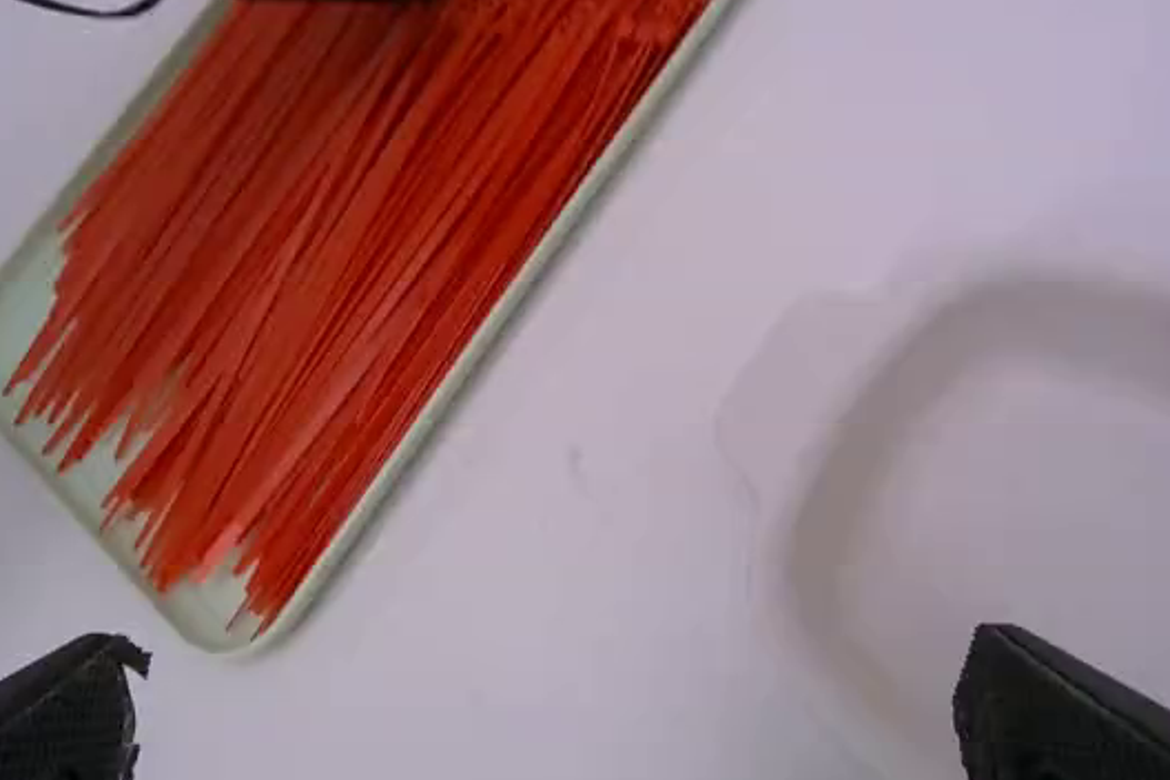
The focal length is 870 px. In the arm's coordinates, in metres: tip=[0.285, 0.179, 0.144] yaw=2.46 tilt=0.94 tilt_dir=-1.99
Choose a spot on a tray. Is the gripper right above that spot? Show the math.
Tray: pixel (3, 317)
Going straight down, the gripper lands at: (767, 735)
Gap right in the picture ~ -0.345 m
Gap up in the picture ~ 0.195 m
Picture right, in the arm's axes = (cos(yaw), sin(yaw)) = (cos(2.46), sin(2.46)) = (-0.777, 0.630)
Picture up, in the arm's axes = (-sin(yaw), cos(yaw)) = (-0.630, -0.777)
Move = gap right * picture right + gap up * picture up = -0.345 * (-0.777, 0.630) + 0.195 * (-0.630, -0.777) = (0.145, -0.369) m
New position = tip + move = (0.285, 0.179) + (0.145, -0.369) = (0.430, -0.190) m
Length of the move = sqrt(0.145**2 + (-0.369)**2) = 0.396 m
Lined up (within 0.02 m)? 0.396 >= 0.02, so no
